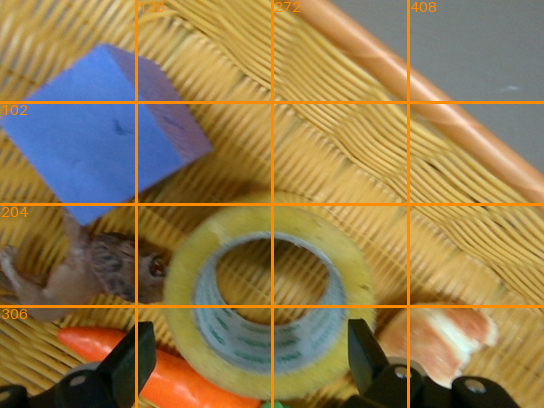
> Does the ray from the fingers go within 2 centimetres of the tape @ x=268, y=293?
yep
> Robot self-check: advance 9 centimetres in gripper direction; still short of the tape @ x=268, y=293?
nope
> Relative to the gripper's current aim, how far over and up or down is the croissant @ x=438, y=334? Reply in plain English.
It needs 10.5 centimetres to the right and 1.7 centimetres down.
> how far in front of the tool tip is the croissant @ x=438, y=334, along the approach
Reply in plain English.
Roughly 2.0 centimetres.
